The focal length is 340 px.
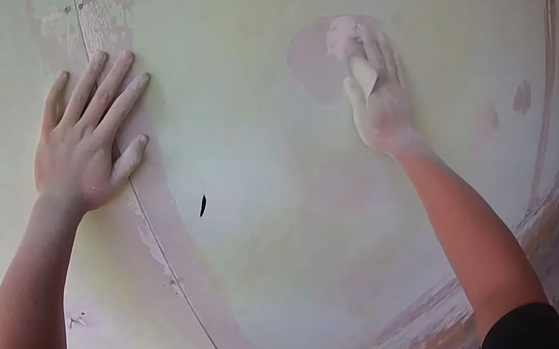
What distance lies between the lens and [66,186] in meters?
0.307

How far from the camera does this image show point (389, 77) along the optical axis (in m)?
0.460

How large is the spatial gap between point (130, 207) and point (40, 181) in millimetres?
121

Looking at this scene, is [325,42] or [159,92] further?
[325,42]

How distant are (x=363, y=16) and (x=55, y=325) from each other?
524 mm

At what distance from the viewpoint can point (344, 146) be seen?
0.500 metres

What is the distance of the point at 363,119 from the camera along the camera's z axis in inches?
18.08

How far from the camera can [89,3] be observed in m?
0.284

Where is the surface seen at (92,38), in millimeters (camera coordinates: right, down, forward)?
(-203, -144, 301)

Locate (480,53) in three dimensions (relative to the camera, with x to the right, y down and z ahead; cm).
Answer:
(43.2, -25.2, 59.2)

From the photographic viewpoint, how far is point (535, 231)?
4.197ft

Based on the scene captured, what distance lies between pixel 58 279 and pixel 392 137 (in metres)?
0.445

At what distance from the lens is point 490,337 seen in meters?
0.265

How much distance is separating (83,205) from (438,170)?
438 mm

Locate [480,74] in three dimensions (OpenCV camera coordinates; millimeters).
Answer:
(435, -210, 610)

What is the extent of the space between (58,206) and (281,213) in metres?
0.308

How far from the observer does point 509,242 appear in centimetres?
31.1

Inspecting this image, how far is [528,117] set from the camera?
81.3 cm

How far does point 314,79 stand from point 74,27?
31.0 centimetres
